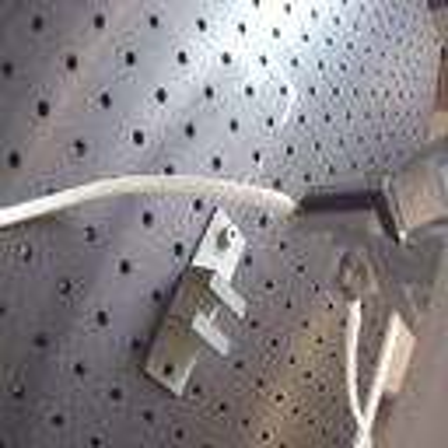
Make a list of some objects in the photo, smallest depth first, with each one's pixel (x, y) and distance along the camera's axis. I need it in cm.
1. silver metal bracket: [204, 288]; 21.0 cm
2. white rope: [390, 341]; 39.5 cm

